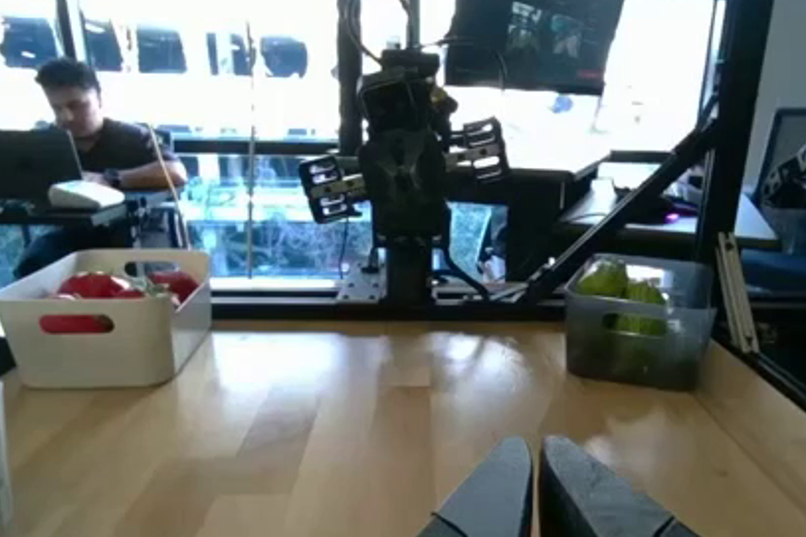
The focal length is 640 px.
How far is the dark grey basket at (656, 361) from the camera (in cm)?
57.4
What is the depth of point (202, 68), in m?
3.231
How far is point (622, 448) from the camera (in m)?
0.498
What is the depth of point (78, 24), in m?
3.096
